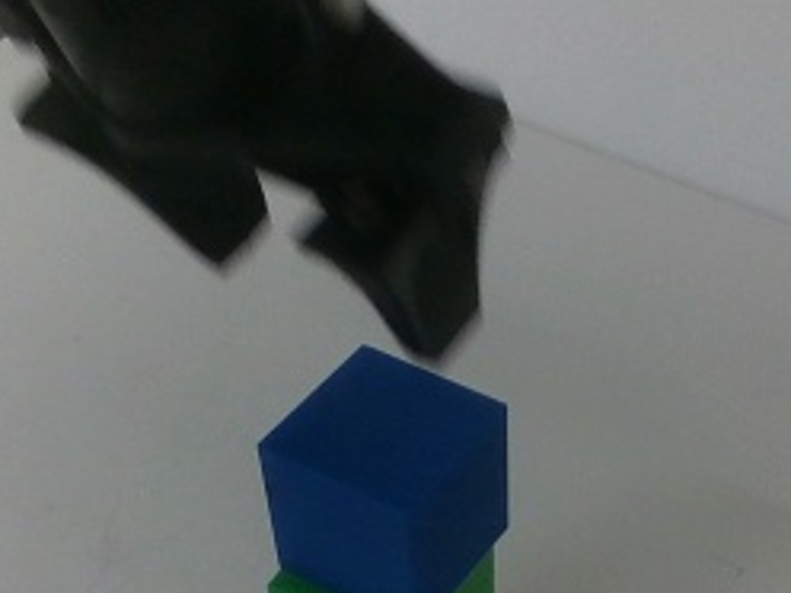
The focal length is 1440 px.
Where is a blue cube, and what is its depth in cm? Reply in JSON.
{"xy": [387, 489], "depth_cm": 37.3}
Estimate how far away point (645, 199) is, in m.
0.705
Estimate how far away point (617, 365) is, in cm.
62.5
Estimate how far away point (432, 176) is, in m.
0.301
